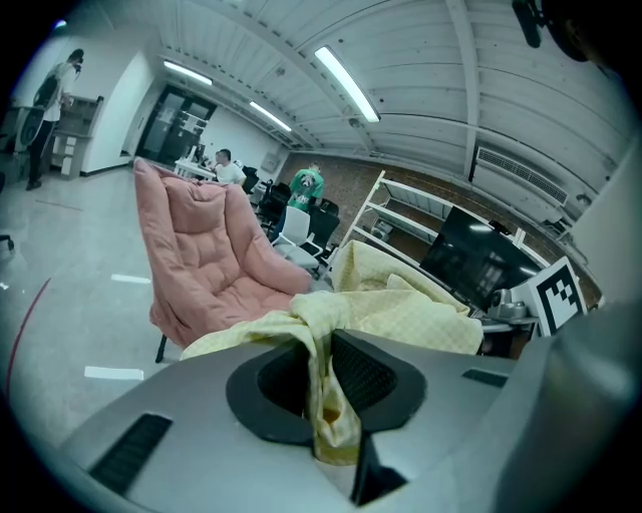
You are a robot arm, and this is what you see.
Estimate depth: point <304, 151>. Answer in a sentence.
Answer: The camera sees point <304, 151> at a depth of 4.288 meters.
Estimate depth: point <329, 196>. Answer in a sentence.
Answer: The camera sees point <329, 196> at a depth of 3.472 meters.
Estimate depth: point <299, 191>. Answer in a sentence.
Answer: The camera sees point <299, 191> at a depth of 2.119 meters.
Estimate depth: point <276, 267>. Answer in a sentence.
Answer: The camera sees point <276, 267> at a depth of 0.789 meters.
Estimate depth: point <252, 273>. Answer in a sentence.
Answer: The camera sees point <252, 273> at a depth of 0.764 meters.
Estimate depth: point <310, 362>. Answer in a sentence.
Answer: The camera sees point <310, 362> at a depth of 0.088 meters.
